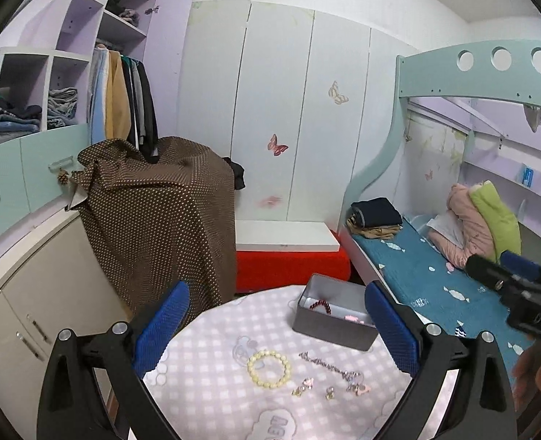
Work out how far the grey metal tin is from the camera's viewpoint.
32.1 cm.

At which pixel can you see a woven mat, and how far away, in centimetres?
I'd need a view that shows the woven mat, and this one doesn't.

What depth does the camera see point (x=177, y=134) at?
I'd estimate 119.8 cm.

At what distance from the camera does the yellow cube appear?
I can't see the yellow cube here.

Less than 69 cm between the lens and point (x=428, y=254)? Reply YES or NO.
NO

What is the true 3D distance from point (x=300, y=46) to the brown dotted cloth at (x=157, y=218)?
It comes to 122.4 cm.

